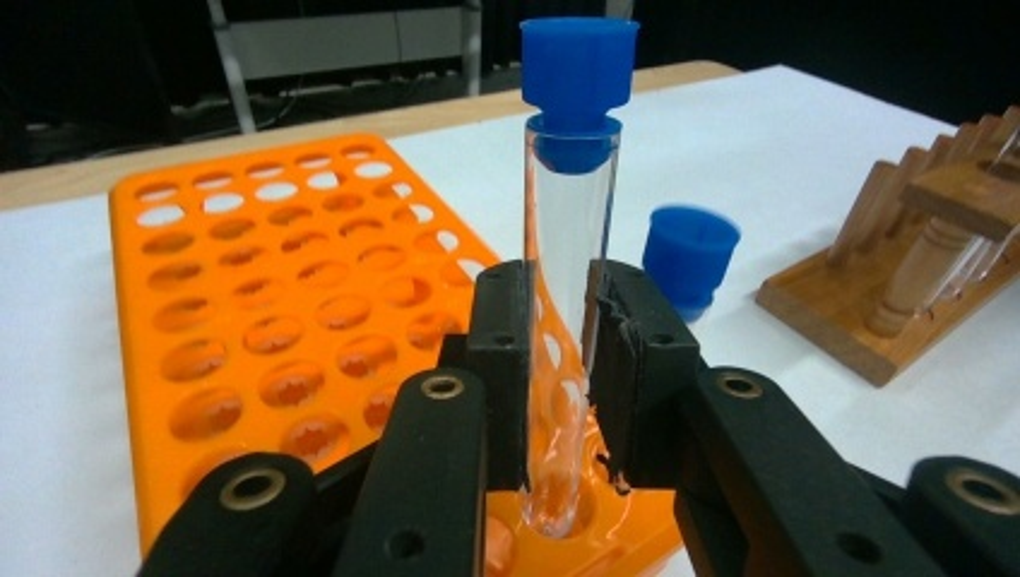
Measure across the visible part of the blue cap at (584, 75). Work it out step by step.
Physical size: about 1.3 cm
Endpoints: (523, 75), (631, 75)
Size in the image = 631 - 523 = 108 px
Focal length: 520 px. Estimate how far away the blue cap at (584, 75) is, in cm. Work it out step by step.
Distance = focal length * physical size / size in the image = 520 * 1.3 / 108 = 6.3 cm
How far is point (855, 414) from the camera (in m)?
0.215
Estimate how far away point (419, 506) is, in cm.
5.3
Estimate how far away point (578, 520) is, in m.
0.124
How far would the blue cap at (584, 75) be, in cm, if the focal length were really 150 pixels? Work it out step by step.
Distance = focal length * physical size / size in the image = 150 * 1.3 / 108 = 1.8 cm
